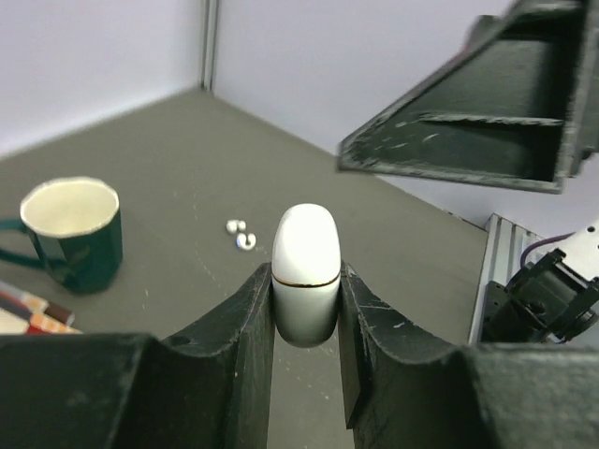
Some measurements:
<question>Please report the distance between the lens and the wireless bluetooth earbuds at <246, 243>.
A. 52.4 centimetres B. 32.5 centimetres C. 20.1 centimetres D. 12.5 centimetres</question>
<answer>A</answer>
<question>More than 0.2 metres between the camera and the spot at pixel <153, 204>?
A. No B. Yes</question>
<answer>B</answer>
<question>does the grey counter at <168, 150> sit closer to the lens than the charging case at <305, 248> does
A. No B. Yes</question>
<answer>A</answer>
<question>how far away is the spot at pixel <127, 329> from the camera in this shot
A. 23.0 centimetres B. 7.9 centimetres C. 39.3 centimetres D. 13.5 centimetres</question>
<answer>C</answer>
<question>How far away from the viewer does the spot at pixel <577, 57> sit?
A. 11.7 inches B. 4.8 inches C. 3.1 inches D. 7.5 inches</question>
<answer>B</answer>
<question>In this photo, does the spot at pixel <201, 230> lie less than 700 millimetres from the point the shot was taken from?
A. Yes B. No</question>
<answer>A</answer>
